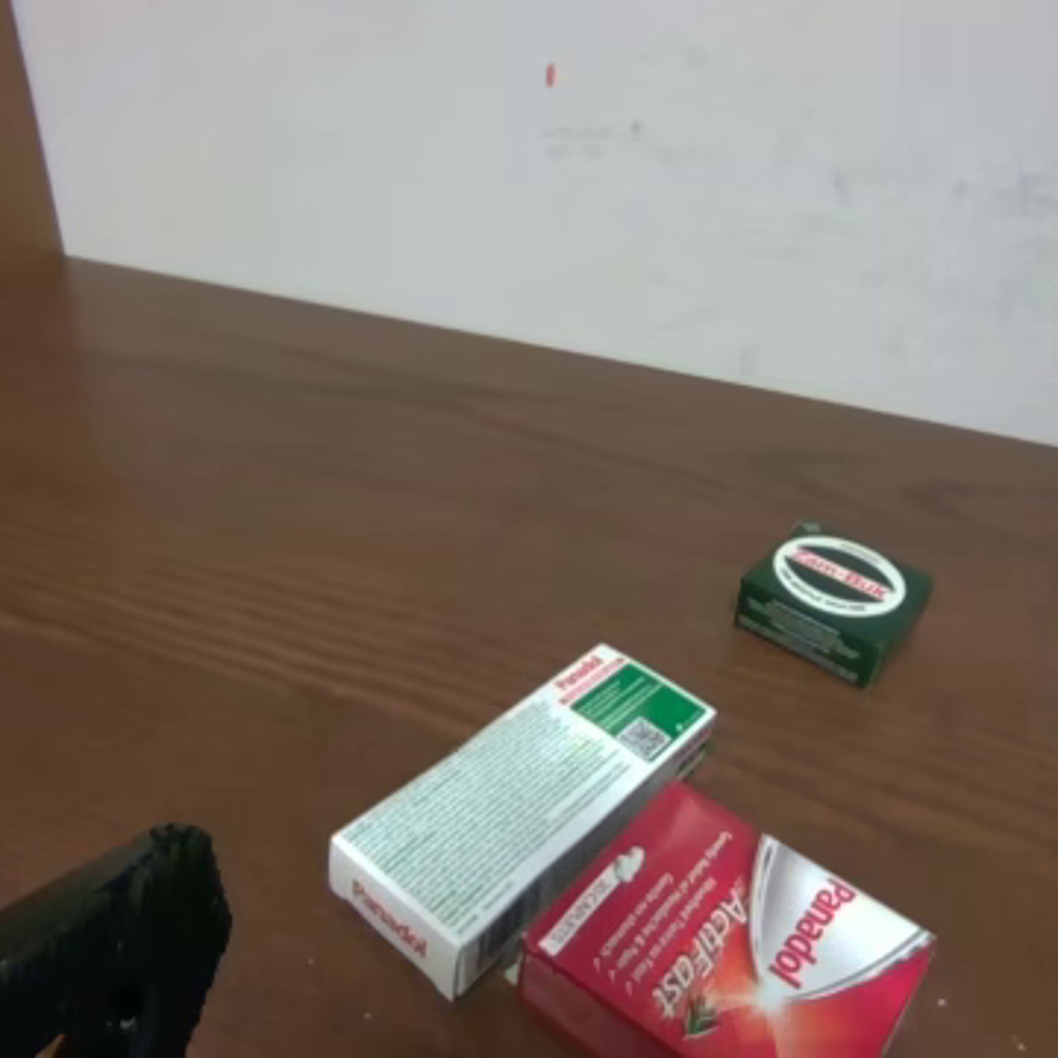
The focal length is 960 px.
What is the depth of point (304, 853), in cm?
28.7
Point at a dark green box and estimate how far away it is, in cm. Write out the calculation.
Position in the image: (833, 601)
Edge pixels: (759, 564), (904, 636)
Span in pixels = √((904 - 759)² + (636 - 564)²) = 162 px
True span ≈ 6.5 cm
Depth = focal length × true span / span in pixels = 960 × 6.5 / 162 = 38.5 cm
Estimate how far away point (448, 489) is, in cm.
47.2
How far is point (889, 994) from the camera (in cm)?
23.7
